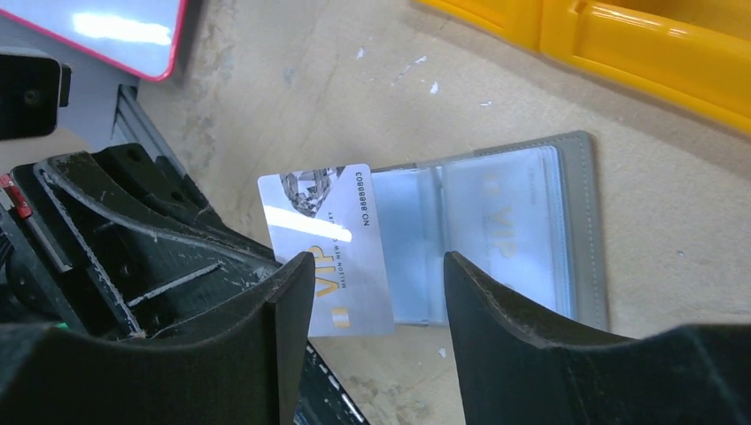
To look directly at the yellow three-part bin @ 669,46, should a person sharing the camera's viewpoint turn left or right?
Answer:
Right
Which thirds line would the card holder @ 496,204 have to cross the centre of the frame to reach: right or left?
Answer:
Left
